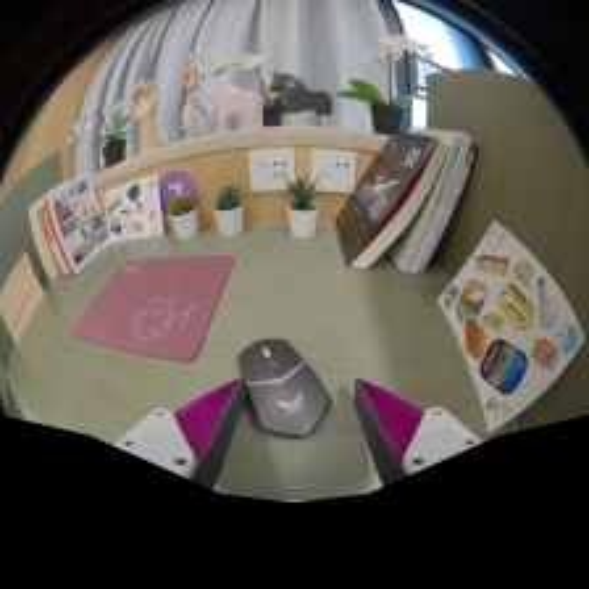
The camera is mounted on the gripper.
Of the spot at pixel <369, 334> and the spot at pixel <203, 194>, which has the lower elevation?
The spot at pixel <369, 334>
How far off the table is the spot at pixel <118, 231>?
0.029 m
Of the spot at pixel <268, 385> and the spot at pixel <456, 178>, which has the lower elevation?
The spot at pixel <268, 385>
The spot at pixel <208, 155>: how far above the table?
0.168 m
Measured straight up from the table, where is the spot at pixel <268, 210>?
0.032 m
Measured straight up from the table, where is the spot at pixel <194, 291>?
0.000 m
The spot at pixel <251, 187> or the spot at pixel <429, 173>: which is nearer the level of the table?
The spot at pixel <251, 187>
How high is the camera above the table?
0.198 m
